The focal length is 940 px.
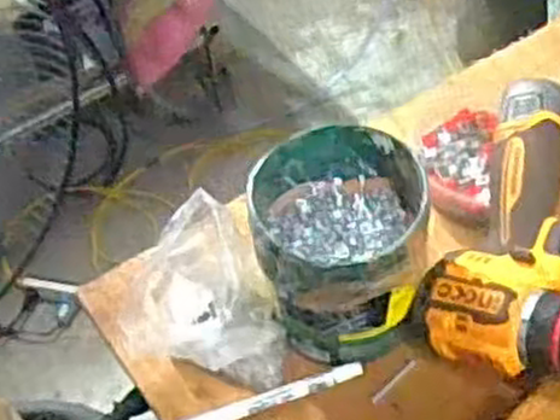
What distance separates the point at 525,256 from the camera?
24.07 inches

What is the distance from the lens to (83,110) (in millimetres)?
1744

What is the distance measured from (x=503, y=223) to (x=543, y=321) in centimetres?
8.2

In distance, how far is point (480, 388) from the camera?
62.9cm

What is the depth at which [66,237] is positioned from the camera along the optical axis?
174.5cm

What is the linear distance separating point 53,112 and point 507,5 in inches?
32.95

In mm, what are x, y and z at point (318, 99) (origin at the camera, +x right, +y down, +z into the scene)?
(80, -226, 1933)

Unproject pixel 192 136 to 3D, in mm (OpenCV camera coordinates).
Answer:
(-169, -143, 1869)

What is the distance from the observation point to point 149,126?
71.68 inches

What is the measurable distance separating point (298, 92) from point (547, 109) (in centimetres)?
129.3

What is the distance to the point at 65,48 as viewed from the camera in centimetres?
171.6

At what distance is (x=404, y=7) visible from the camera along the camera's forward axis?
1.99 meters

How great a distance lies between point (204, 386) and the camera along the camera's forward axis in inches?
25.48

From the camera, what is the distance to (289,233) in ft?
1.99

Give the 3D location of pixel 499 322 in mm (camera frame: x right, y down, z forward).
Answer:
(138, 71, 581)

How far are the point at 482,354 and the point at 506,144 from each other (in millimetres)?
150

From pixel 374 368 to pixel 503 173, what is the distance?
0.16 meters
